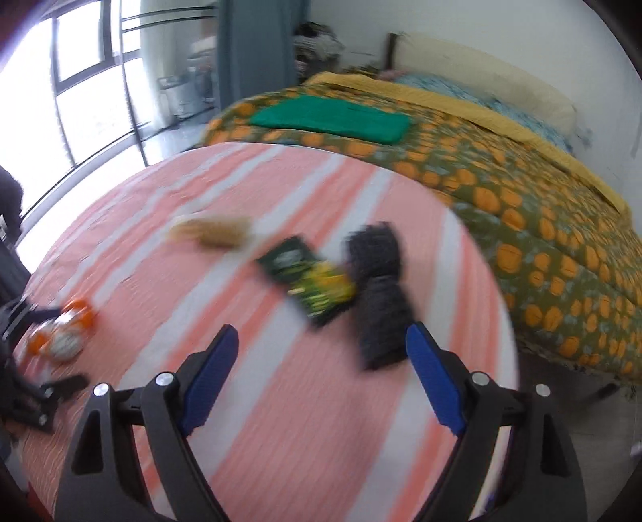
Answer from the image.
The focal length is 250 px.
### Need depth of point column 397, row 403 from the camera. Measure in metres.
Point column 397, row 403 sits about 0.147 meters away.

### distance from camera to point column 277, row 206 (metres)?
Roughly 0.287 meters.

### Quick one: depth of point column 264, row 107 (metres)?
0.540 meters.

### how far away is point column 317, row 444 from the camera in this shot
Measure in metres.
Somewhere near 0.128 meters.

